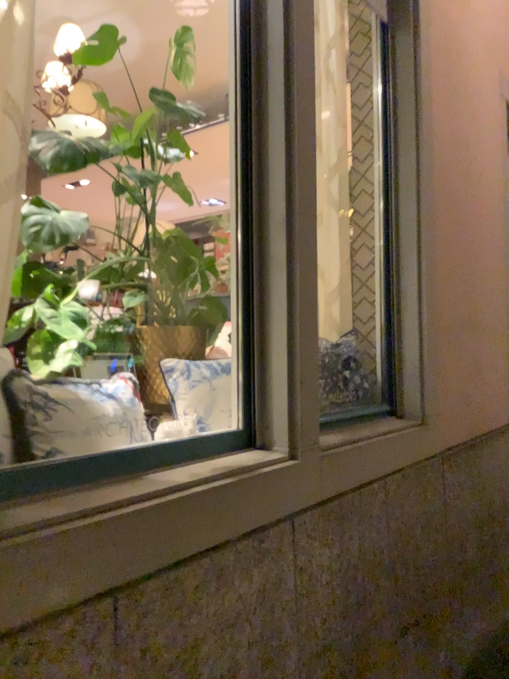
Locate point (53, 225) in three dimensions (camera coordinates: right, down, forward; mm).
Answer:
(-558, -297, 1579)

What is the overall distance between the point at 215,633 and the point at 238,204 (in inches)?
46.1

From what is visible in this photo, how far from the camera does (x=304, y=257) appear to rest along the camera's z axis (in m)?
1.66

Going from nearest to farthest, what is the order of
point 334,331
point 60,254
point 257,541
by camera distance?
point 257,541 < point 60,254 < point 334,331

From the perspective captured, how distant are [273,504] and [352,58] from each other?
2.23m

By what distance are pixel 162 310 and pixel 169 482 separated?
2.89 feet

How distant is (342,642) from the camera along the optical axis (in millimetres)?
1745

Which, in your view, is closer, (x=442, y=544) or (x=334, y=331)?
(x=442, y=544)

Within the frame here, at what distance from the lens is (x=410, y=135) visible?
8.43 ft

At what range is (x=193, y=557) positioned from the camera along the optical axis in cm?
126

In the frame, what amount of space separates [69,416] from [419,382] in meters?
1.65

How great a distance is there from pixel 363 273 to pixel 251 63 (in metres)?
1.25

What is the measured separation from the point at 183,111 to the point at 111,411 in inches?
34.7

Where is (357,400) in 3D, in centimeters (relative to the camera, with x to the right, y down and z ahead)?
(44, 29, 239)

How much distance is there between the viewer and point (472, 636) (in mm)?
2799

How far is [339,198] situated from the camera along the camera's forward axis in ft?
9.34

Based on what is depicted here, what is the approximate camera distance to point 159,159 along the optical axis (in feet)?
6.25

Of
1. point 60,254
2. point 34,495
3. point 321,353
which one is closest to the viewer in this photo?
point 34,495

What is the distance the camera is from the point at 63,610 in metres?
0.99

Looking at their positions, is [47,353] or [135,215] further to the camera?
[135,215]

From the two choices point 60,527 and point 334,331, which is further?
point 334,331

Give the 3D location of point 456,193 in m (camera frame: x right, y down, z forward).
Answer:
(1.07, -0.73, 3.00)

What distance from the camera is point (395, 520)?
2.11 meters
